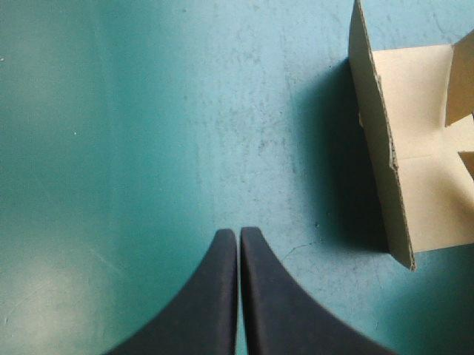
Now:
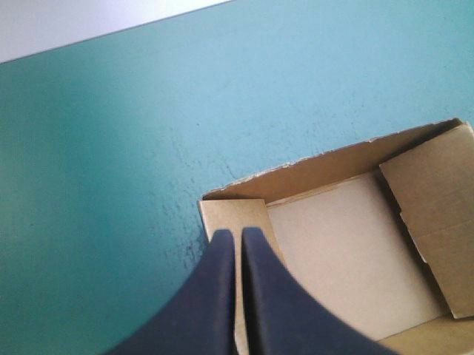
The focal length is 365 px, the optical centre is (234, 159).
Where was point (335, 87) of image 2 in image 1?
out of view
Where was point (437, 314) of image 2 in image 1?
out of view
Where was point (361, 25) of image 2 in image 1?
out of view
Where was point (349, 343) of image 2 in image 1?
on the gripper
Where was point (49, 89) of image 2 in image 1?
out of view
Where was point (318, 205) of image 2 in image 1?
out of view
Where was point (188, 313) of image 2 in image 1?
on the gripper
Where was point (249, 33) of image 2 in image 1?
out of view
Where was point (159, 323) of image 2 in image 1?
on the gripper
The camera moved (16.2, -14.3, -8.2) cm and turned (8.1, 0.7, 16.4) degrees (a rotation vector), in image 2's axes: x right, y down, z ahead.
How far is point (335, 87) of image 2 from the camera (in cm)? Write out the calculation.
Same point in image 1: out of view, so can't triangulate
Depth by eye ≈ 50.1 cm
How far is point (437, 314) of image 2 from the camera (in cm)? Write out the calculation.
Same point in image 1: out of view, so can't triangulate
Depth by eye ≈ 39.7 cm
